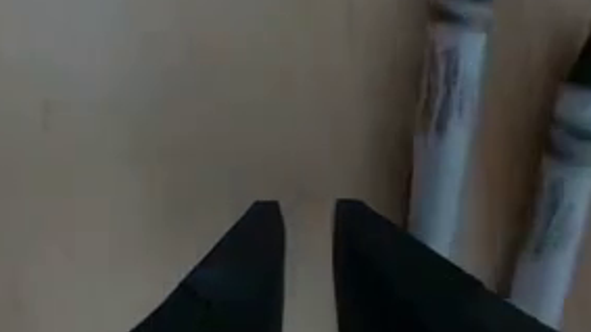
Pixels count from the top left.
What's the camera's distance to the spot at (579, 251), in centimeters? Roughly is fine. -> 12 centimeters
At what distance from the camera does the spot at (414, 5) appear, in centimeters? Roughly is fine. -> 11 centimeters
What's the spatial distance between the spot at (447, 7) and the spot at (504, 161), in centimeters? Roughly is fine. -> 3 centimeters
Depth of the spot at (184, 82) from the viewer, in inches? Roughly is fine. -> 4 inches
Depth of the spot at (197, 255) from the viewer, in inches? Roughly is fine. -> 5 inches
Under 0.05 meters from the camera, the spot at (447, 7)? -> no
